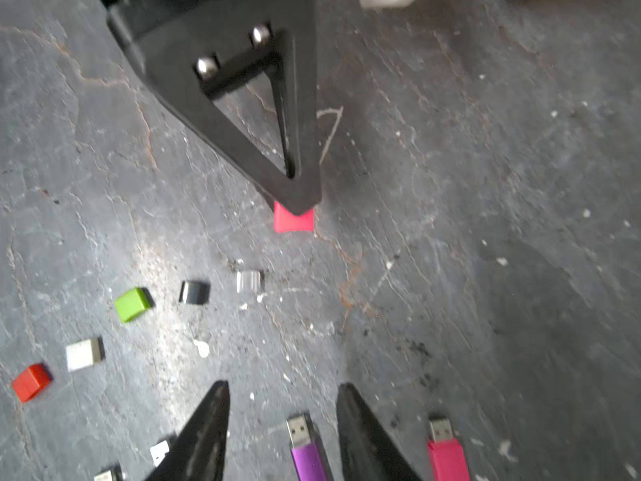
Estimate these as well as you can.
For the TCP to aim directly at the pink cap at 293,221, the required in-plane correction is 0.1 inches right and 1.5 inches up.
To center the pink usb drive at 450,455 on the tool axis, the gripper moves 4.0 inches right and 4.0 inches down.
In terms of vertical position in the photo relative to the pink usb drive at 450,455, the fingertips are further up.
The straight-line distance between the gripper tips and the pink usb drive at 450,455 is 5.8 inches.
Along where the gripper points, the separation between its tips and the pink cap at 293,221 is 2.2 inches.
